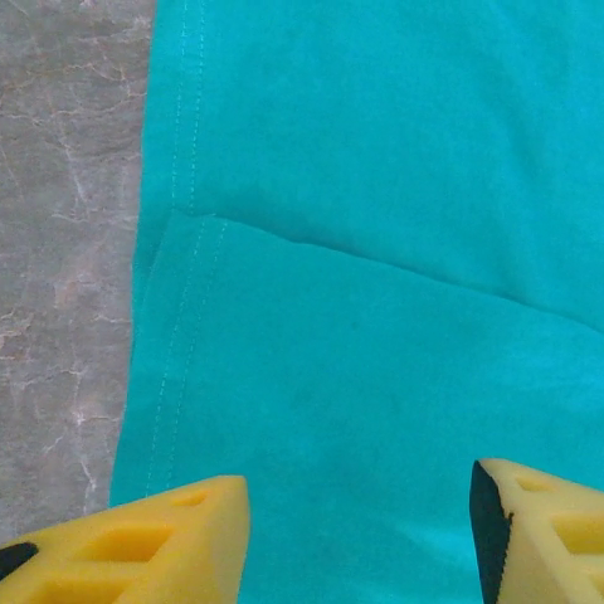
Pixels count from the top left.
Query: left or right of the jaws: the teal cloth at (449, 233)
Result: Right
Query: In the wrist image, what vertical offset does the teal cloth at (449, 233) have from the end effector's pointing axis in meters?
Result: 0.017 m up
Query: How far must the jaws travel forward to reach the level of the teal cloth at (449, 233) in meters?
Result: Approximately 0.104 m
